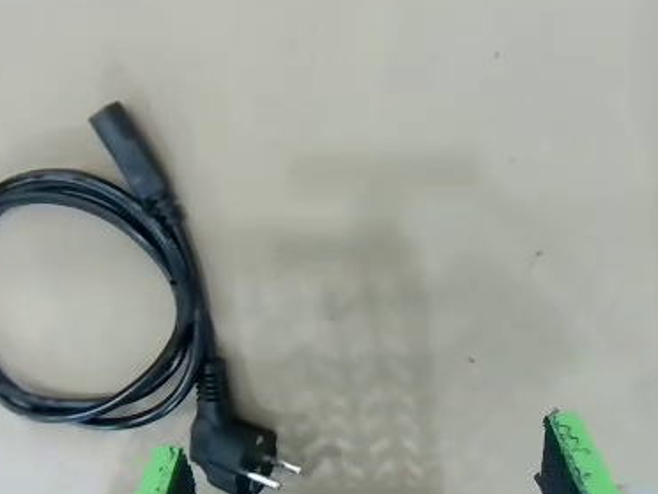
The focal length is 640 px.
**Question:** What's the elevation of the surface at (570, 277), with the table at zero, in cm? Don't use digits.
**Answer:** zero centimetres

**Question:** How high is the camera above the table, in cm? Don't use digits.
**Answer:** twenty-eight centimetres

